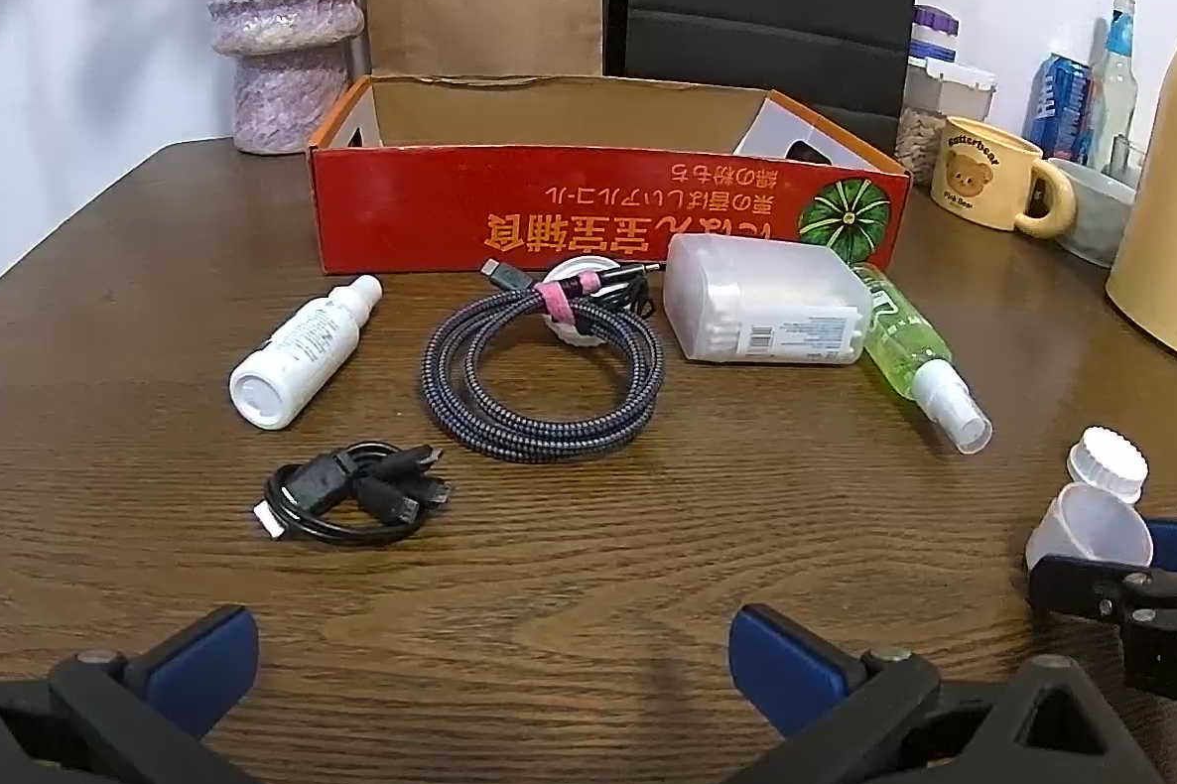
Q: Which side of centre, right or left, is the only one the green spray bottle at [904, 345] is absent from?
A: Left
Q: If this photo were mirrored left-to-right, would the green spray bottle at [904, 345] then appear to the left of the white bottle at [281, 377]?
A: Yes
